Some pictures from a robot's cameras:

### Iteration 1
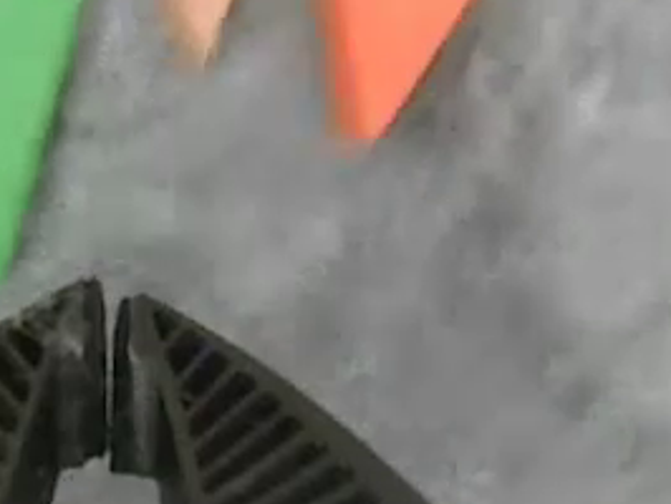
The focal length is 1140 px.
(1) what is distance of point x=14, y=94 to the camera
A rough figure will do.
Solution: 12 cm
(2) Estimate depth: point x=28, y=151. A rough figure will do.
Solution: 13 cm

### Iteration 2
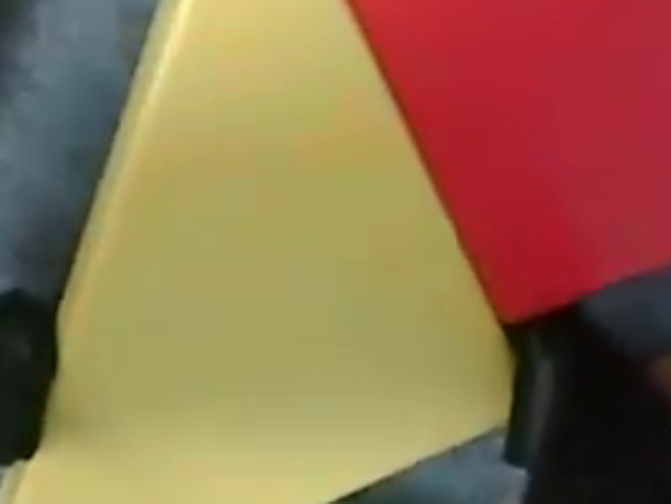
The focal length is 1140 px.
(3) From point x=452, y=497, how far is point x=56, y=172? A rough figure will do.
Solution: 6 cm
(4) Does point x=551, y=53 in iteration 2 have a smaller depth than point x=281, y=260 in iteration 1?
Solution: Yes

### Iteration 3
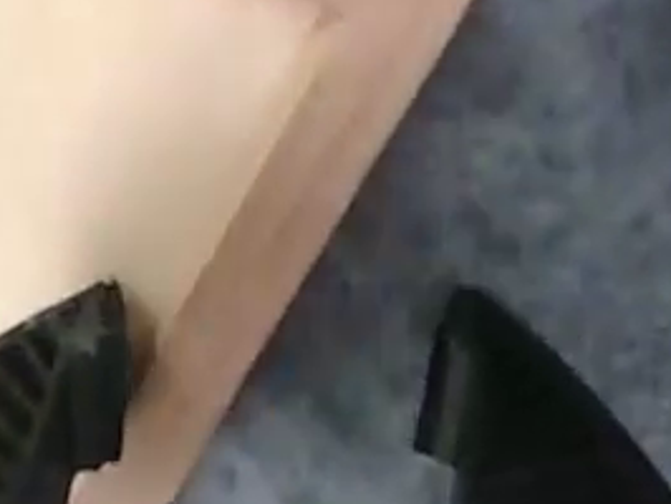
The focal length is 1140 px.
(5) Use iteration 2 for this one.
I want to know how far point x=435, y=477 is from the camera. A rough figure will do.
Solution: 14 cm

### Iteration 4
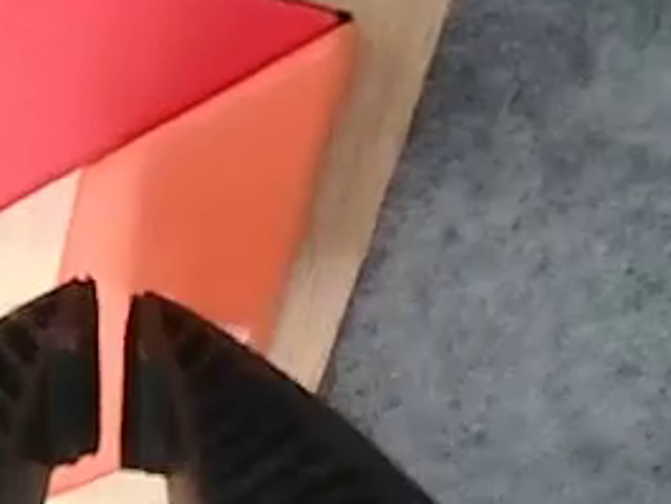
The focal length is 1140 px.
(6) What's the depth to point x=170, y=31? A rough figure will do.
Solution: 12 cm
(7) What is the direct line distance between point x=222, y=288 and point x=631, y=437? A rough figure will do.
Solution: 6 cm

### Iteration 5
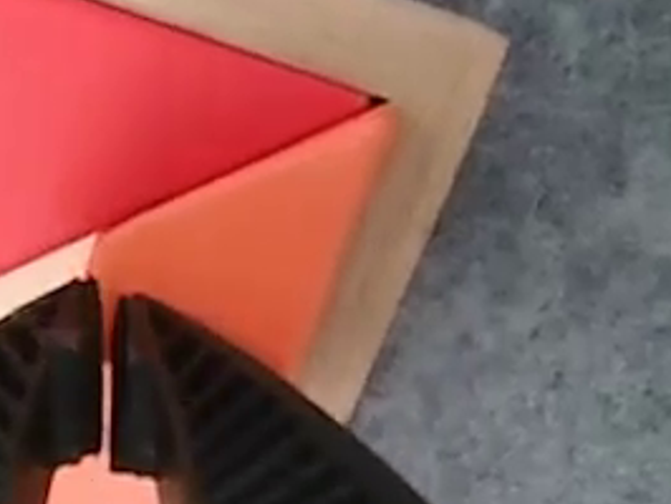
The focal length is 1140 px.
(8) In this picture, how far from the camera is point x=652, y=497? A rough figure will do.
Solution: 15 cm
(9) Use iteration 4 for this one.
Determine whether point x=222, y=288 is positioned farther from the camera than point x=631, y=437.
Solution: No
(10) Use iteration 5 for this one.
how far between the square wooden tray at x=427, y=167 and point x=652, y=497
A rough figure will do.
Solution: 6 cm

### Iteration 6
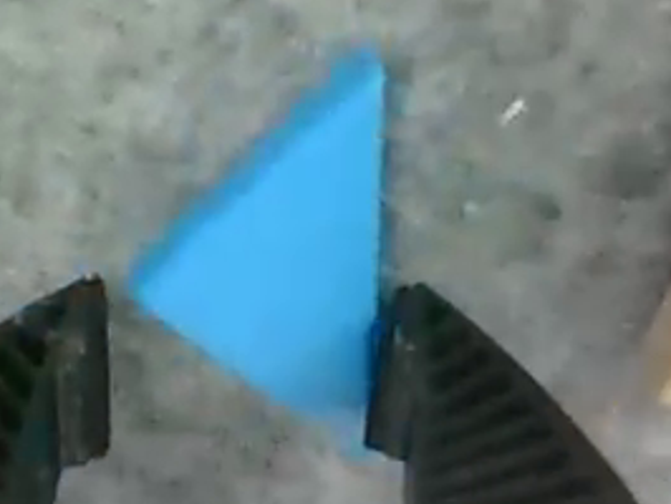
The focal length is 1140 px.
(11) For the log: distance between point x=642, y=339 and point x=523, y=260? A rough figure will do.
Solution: 2 cm
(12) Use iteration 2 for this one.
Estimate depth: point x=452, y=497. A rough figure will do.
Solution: 14 cm
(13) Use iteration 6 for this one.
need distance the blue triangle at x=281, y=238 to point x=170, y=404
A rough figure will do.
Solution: 3 cm
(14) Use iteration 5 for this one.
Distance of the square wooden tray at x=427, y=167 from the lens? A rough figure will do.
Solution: 13 cm
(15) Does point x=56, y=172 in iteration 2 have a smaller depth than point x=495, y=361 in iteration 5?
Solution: Yes
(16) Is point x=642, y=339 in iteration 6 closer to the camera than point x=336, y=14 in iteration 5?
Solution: No
